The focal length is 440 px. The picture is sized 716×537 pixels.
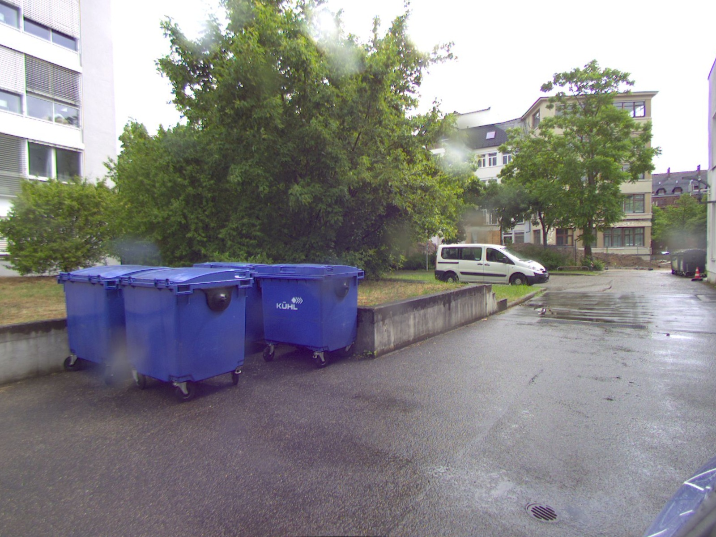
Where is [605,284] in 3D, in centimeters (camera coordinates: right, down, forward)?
(1069, 65, 1963)

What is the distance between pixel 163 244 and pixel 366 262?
519cm

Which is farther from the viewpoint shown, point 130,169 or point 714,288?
point 714,288

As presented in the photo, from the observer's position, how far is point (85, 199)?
43.3ft

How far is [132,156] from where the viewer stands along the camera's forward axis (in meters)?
10.2

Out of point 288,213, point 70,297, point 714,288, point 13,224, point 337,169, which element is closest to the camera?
point 70,297

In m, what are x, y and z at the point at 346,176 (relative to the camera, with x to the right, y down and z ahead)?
(-0.25, -1.77, 8.88)

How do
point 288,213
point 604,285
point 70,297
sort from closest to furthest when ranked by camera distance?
point 70,297 < point 288,213 < point 604,285

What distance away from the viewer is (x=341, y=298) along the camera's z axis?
235 inches

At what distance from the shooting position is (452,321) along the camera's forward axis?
8.90 m

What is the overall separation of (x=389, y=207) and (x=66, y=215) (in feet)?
32.3

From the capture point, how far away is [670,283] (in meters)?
19.1

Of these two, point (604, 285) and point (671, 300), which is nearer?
point (671, 300)

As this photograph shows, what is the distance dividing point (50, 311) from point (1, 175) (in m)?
12.7

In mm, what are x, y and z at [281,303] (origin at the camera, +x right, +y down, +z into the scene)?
(-1045, 454, 6054)

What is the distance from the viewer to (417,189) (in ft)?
36.1

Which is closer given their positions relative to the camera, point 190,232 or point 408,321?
point 408,321

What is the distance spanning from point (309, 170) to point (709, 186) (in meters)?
18.9

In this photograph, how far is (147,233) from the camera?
10365 millimetres

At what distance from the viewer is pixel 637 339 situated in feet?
25.7

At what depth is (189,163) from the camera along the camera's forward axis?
32.4 feet

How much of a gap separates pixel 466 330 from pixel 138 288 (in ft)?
20.0

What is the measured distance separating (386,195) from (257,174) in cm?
286
